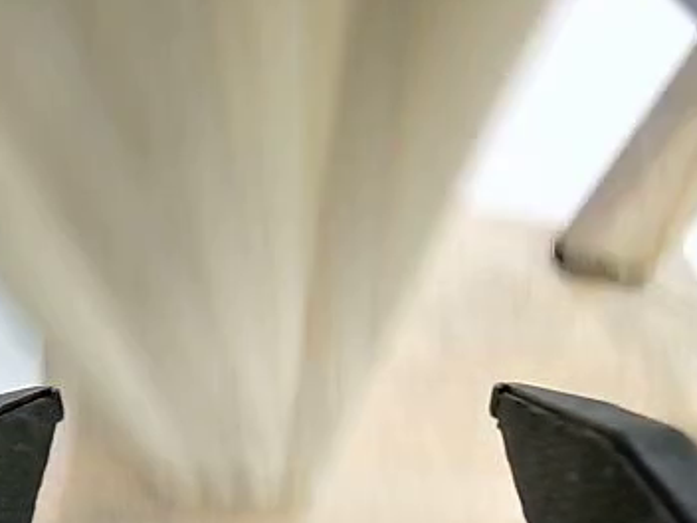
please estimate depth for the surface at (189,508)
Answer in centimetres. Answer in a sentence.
In this image, the depth of the surface at (189,508) is roughly 15.0 cm.
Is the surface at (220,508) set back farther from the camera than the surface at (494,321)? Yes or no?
no
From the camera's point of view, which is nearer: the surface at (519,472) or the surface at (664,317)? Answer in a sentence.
Between the surface at (519,472) and the surface at (664,317), the one closer to the camera is the surface at (519,472).
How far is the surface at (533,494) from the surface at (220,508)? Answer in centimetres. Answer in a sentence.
The surface at (533,494) and the surface at (220,508) are 9.6 cm apart.
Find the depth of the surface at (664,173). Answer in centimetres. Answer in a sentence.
From the viewpoint of this photo, the surface at (664,173) is 22.2 cm away.
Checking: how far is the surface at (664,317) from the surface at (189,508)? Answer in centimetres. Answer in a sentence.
The vector from the surface at (664,317) to the surface at (189,508) has a length of 21.1 cm.
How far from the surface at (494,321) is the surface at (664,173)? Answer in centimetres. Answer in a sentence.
A straight line from the surface at (664,173) to the surface at (494,321) would be 7.2 cm long.
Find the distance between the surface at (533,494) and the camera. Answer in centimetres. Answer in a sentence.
The surface at (533,494) lies at roughly 8.5 cm from the camera.
